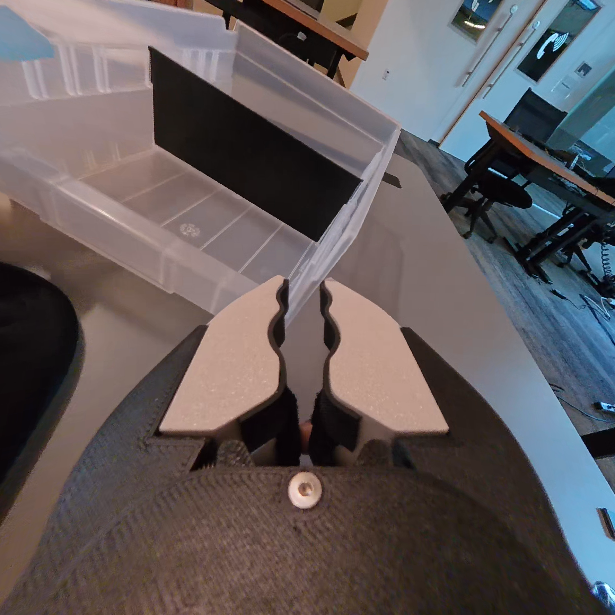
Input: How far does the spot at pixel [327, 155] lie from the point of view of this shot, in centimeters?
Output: 33.8 centimeters.
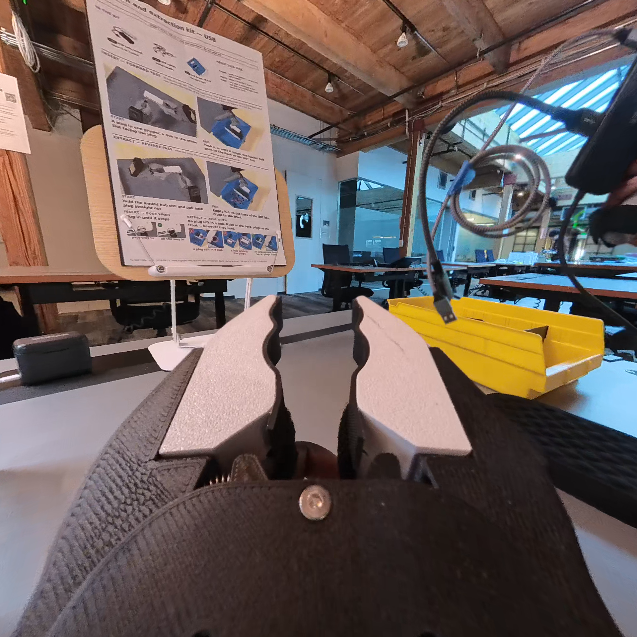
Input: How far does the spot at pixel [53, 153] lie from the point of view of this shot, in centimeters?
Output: 491.5 centimeters.
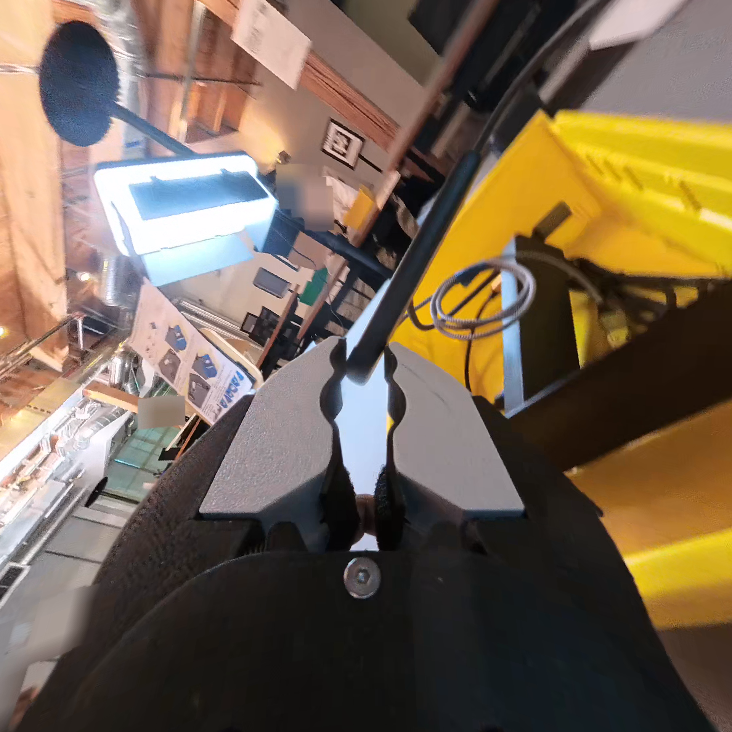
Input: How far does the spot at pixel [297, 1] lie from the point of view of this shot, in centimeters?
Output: 493.4 centimeters.
